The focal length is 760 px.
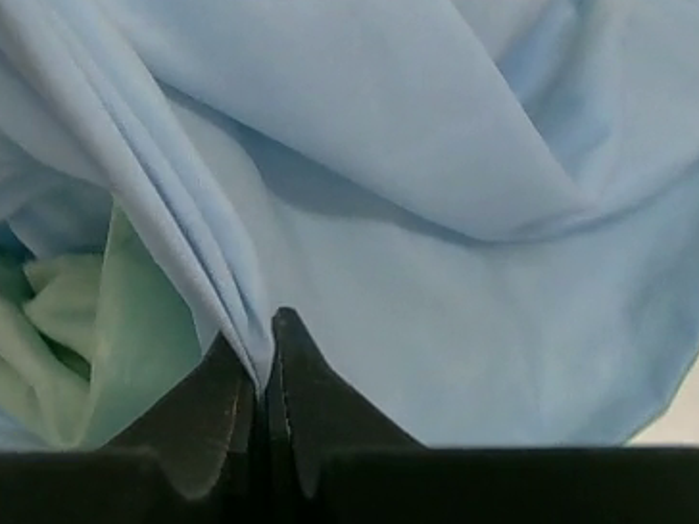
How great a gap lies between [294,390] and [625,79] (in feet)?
1.078

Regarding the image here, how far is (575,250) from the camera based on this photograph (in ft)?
1.183

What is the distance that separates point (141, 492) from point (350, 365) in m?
0.276

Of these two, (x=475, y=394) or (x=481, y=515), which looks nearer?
(x=481, y=515)

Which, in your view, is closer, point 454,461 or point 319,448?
point 454,461

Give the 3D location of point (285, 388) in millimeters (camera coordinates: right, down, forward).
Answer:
(-9, 16, 100)

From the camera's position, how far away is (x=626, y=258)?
1.201 ft

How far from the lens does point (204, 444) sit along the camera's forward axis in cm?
8.0

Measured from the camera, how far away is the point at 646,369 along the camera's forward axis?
1.165 feet

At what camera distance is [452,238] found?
34.3 cm

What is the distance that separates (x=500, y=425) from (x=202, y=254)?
0.765 ft

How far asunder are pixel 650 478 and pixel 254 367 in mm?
78

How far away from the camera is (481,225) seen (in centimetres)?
33.1

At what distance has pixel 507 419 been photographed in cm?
33.3

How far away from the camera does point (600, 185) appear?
35.7 cm

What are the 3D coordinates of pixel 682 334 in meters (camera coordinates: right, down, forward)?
(0.149, 0.032, 0.359)

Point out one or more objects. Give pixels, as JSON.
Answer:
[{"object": "cloth", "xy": [417, 125]}]
